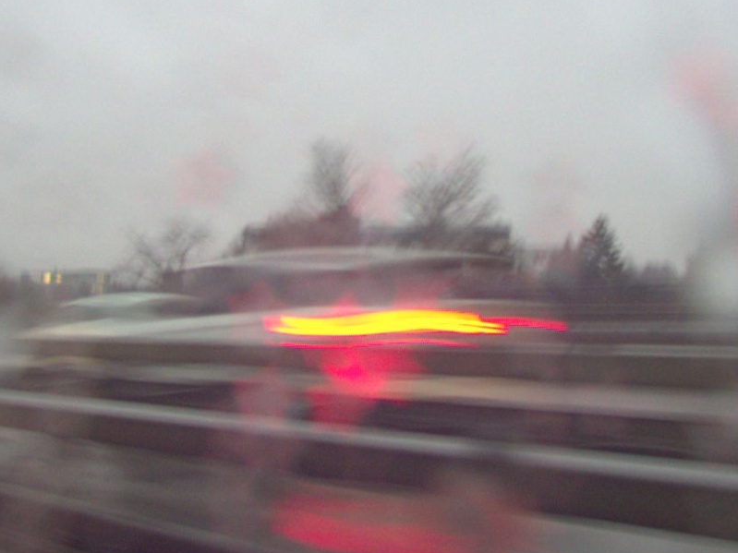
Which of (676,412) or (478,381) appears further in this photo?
(478,381)

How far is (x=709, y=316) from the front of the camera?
3677 mm

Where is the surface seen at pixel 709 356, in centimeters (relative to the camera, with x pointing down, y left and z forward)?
(30, -130, 358)

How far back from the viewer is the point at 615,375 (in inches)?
151

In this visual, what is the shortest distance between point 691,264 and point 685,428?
88 centimetres

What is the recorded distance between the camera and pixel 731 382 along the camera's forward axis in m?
3.62

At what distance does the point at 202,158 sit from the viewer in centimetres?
274

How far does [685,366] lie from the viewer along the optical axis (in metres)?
3.61

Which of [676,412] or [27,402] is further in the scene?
[27,402]

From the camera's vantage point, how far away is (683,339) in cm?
365

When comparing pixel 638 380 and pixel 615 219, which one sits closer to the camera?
pixel 638 380

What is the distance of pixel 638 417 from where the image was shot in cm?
422

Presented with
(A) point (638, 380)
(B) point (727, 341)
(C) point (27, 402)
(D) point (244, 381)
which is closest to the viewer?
(B) point (727, 341)

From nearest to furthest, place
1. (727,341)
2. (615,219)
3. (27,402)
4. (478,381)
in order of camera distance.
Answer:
(727,341) → (478,381) → (615,219) → (27,402)

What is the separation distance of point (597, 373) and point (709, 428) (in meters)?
0.57

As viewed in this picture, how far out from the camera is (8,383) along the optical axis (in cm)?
767

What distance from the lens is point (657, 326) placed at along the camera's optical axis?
3774mm

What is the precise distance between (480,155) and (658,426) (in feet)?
10.6

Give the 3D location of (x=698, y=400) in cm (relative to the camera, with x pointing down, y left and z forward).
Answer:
(50, -135, 385)

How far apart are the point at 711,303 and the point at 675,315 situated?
167mm

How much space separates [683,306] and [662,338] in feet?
0.53

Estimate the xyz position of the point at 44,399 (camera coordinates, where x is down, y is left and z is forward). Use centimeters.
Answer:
(90, 244, 678)

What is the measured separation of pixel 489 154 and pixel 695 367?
140 inches
